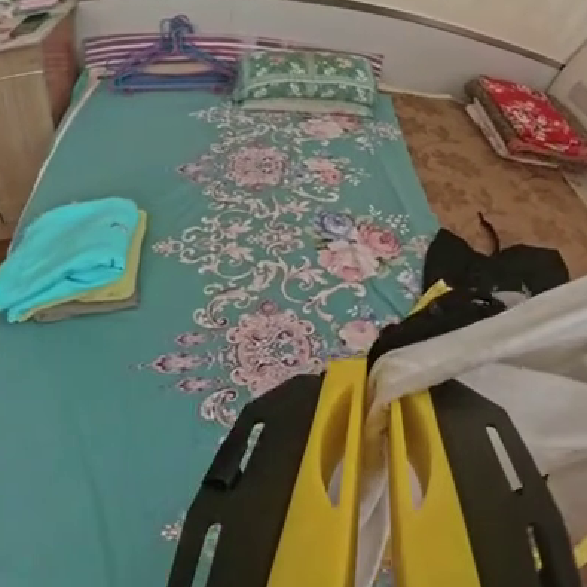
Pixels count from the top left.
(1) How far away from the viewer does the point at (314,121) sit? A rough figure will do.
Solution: From the look of it, the point at (314,121) is 180 centimetres from the camera.
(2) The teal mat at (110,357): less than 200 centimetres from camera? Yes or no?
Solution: Yes
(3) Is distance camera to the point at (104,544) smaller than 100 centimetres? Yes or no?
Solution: Yes
